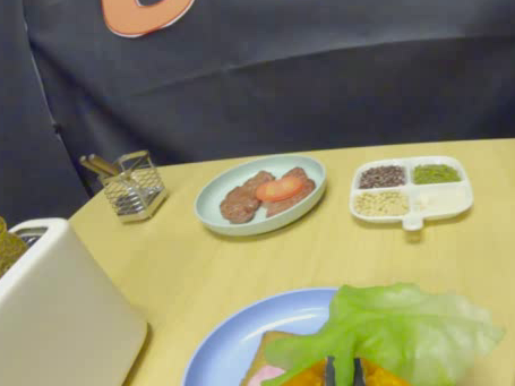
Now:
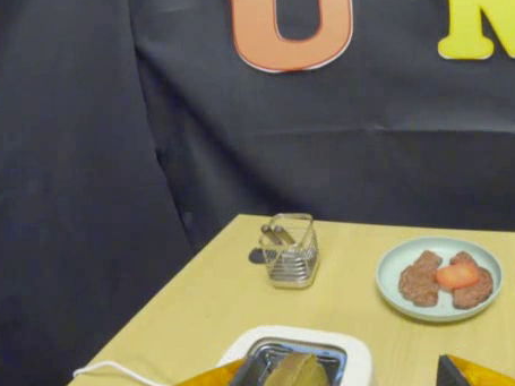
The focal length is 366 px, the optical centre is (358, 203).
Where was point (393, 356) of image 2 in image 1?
[191, 274]
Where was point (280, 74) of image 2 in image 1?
[142, 36]
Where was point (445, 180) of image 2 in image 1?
[301, 107]
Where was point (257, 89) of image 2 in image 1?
[126, 54]
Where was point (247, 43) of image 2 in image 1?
[113, 16]
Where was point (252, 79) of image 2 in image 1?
[122, 46]
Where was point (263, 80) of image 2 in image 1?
[130, 45]
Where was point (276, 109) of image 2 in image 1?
[143, 68]
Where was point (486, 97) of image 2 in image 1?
[330, 18]
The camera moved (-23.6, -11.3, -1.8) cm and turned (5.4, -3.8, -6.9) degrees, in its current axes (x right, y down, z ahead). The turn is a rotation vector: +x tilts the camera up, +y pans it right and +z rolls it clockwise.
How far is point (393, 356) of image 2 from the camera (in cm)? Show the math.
In image 1: (191, 274)
Lens distortion: too large to triangulate
Depth ≈ 43.0 cm
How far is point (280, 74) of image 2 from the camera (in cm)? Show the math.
In image 1: (142, 36)
Lens distortion: too large to triangulate
Depth ≈ 74.9 cm
